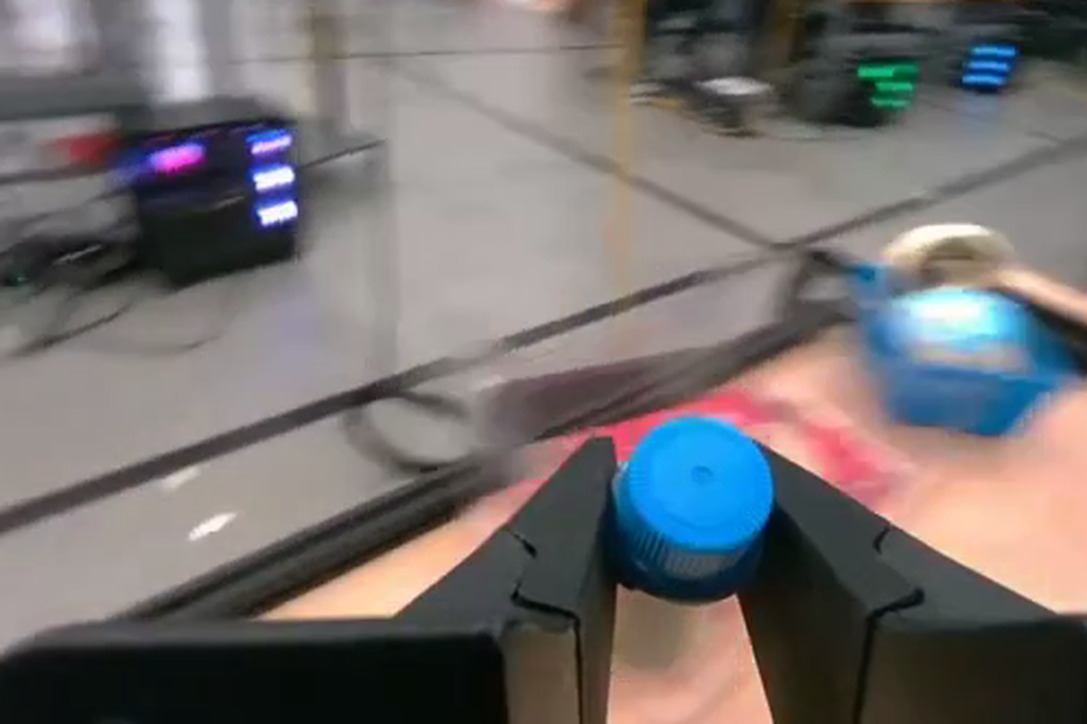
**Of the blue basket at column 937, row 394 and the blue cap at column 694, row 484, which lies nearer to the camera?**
the blue cap

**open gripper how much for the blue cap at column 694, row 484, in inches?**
around 0.7 in

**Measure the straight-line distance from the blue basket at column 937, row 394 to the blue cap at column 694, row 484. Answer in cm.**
around 44.6 cm

